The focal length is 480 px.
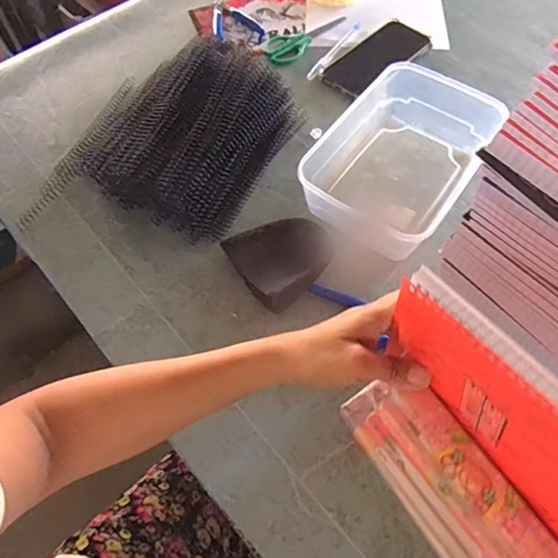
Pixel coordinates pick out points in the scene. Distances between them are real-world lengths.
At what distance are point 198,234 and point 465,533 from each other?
37.9 cm

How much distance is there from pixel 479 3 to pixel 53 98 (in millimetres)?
687

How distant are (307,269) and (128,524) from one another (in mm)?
353

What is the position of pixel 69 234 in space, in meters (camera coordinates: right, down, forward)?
(-0.244, -0.052, 0.553)

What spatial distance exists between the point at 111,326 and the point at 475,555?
1.271ft

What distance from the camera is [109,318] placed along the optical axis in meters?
0.510

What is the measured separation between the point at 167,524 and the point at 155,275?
28.1cm

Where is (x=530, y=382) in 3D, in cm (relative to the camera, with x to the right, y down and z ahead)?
(12.5, 5.1, 23.8)

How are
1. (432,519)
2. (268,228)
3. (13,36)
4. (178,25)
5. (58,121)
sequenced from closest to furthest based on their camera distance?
1. (432,519)
2. (268,228)
3. (58,121)
4. (178,25)
5. (13,36)

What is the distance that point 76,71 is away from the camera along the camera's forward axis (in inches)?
27.64

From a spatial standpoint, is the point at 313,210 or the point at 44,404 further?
the point at 313,210

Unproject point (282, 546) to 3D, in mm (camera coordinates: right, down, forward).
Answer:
(2, 222, 404)

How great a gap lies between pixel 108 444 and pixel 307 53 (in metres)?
0.595

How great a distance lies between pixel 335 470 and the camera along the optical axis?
0.429 meters

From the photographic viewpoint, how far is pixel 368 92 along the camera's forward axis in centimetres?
56.4

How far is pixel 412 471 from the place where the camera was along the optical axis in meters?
0.406

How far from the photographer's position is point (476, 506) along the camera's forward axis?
318 mm

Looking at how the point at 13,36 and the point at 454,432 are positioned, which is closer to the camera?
the point at 454,432

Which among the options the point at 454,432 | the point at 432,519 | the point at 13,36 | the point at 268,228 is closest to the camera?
the point at 454,432

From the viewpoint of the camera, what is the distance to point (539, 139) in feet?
0.914

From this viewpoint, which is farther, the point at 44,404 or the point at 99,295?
the point at 99,295

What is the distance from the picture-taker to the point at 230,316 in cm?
50.4

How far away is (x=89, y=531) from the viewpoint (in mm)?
557
